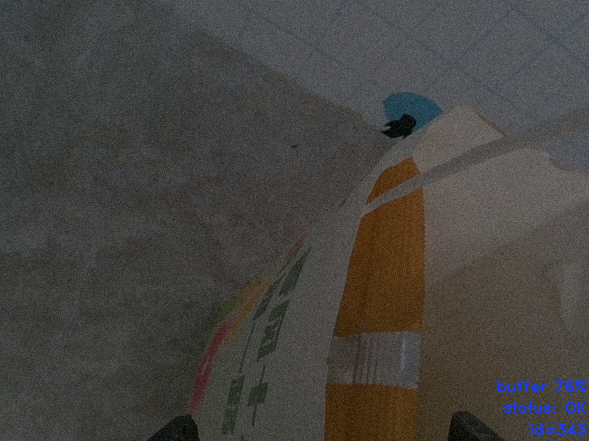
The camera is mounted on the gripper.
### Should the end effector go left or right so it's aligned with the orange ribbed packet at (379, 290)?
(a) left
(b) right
b

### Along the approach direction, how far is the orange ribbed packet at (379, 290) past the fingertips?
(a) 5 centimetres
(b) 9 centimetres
a

